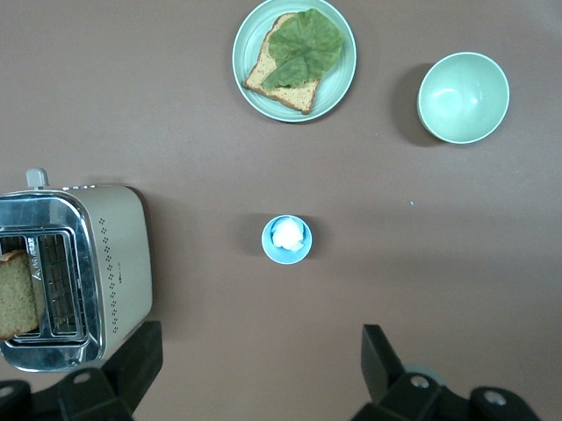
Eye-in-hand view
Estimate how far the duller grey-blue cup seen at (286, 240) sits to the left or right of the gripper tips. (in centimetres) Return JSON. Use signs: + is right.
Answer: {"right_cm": 1.4}
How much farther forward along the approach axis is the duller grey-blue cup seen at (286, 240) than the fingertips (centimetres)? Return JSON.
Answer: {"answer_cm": 40.3}
